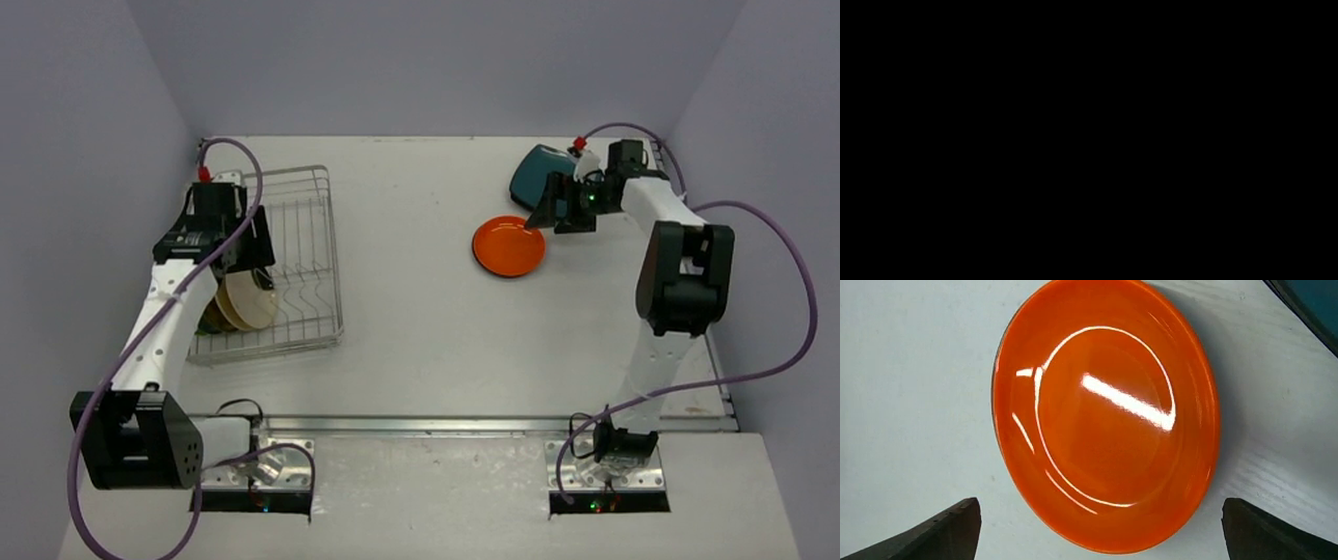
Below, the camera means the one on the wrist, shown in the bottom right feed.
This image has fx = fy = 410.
Question: Robot, is the orange plate at (1105,411) under 0.2 m from your finger tips? Answer yes or no.
Answer: yes

